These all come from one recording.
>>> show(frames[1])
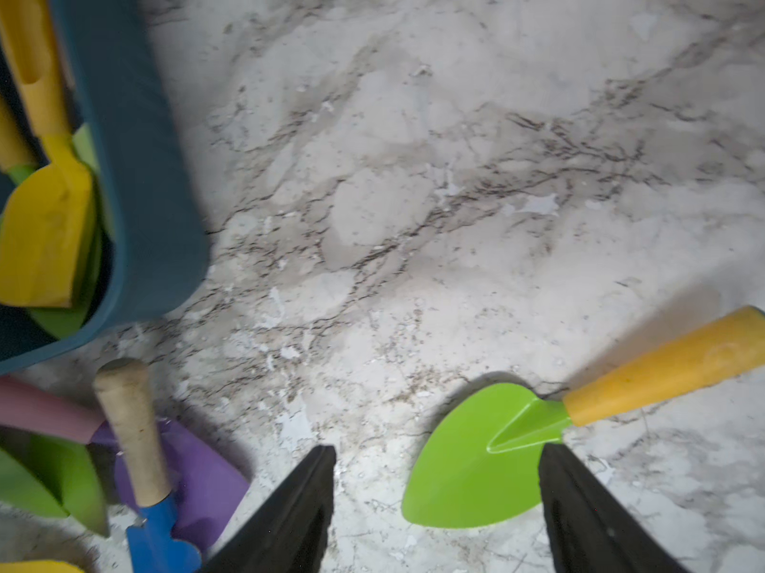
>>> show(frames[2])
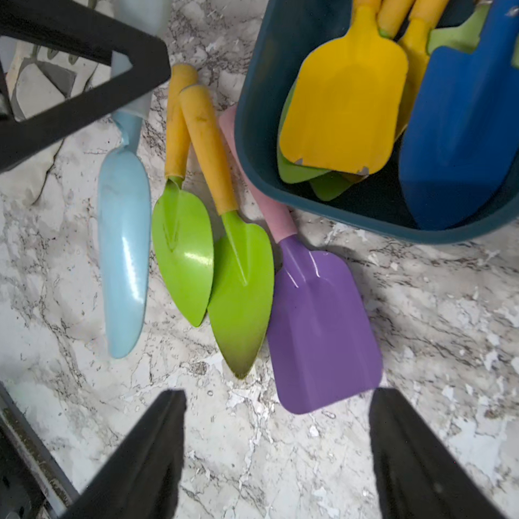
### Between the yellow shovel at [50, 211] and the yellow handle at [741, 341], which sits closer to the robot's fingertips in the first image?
yellow handle

